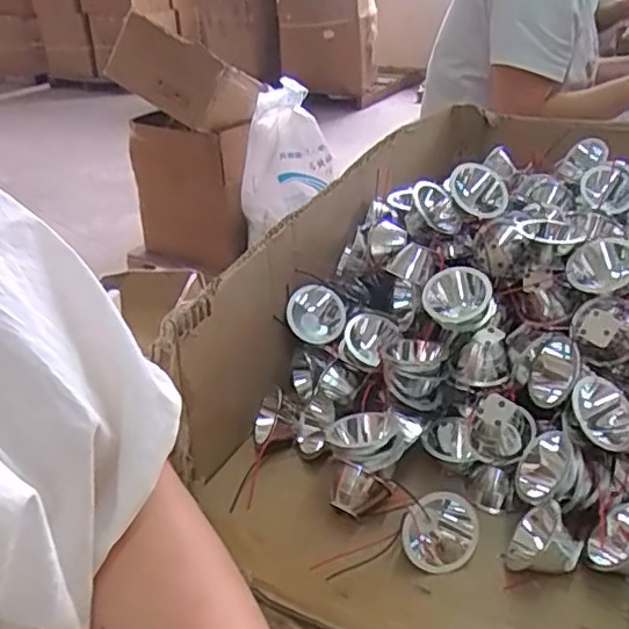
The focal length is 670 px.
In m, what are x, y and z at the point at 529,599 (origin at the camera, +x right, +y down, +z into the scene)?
(0.113, 0.149, 0.350)

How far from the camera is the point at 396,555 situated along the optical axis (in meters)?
0.366

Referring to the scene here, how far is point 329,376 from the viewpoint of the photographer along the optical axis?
456 millimetres

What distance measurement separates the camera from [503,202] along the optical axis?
42.9 cm

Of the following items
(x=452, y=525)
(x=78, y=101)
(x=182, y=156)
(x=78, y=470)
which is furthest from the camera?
(x=78, y=101)

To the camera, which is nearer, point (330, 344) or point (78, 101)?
point (330, 344)

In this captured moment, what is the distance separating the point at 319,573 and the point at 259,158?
116.2cm

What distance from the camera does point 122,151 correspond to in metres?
2.187

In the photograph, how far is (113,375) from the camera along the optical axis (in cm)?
26.8

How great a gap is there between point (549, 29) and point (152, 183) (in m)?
1.023

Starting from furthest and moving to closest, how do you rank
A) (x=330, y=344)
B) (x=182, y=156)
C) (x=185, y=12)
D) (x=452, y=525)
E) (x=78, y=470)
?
(x=185, y=12) > (x=182, y=156) > (x=330, y=344) > (x=452, y=525) > (x=78, y=470)

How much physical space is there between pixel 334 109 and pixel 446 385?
2.065 m

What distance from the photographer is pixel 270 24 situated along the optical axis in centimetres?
189.8

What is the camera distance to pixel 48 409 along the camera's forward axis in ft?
0.751

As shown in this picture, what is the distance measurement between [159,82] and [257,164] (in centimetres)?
25.5

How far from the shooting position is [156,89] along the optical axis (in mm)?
1302

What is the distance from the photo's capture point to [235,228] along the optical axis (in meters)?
1.542

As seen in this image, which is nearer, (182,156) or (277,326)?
(277,326)

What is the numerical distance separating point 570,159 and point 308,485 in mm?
337

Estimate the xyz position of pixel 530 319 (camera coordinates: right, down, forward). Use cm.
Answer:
(14.1, 0.3, 43.4)

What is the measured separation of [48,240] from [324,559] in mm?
216

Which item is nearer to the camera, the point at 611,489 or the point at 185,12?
the point at 611,489

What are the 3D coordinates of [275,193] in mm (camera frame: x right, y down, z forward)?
(-86, -268, 1476)
